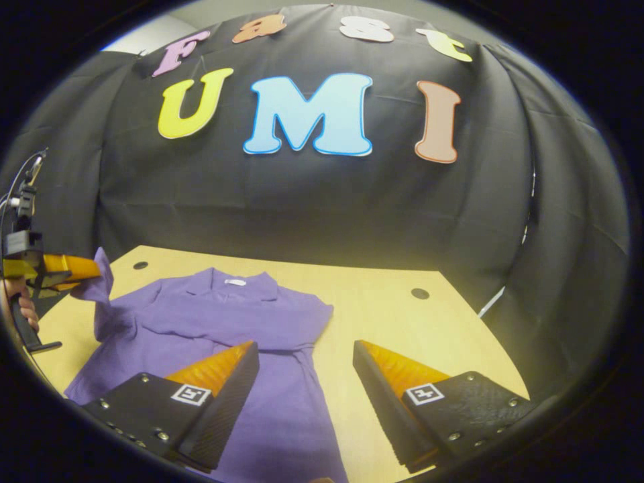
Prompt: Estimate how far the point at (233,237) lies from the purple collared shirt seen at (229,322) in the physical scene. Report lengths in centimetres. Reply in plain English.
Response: The segment joining the purple collared shirt seen at (229,322) and the point at (233,237) has a length of 36.3 cm.

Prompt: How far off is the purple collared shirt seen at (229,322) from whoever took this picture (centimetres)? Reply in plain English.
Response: The range from the camera to the purple collared shirt seen at (229,322) is 34.9 cm.

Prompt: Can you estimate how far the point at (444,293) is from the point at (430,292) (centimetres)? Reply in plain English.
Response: The distance from the point at (430,292) to the point at (444,293) is 5.0 cm.

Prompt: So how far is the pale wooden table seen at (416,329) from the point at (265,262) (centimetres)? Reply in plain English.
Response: The point at (265,262) lies at a distance from the pale wooden table seen at (416,329) of about 47.4 cm.

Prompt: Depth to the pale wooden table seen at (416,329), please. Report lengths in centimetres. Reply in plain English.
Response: Measured from the camera, the pale wooden table seen at (416,329) is 40.4 cm away.

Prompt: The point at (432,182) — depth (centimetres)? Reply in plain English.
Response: From where the picture was taken, the point at (432,182) is about 55.1 cm away.

